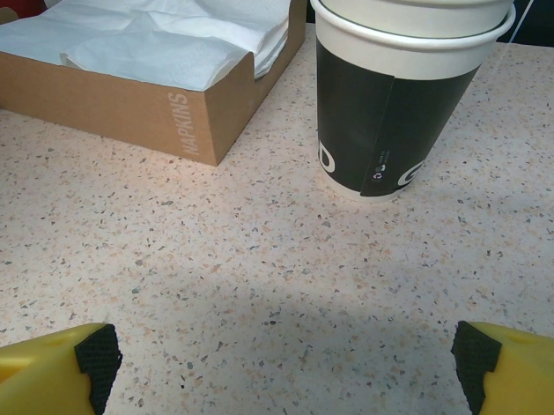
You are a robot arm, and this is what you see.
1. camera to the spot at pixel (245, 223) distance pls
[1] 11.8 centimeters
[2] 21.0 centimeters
2
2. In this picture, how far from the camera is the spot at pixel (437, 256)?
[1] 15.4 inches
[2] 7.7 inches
2
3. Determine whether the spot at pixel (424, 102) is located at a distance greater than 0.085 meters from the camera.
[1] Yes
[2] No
1
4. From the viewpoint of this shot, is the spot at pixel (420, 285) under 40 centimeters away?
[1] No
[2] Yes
2
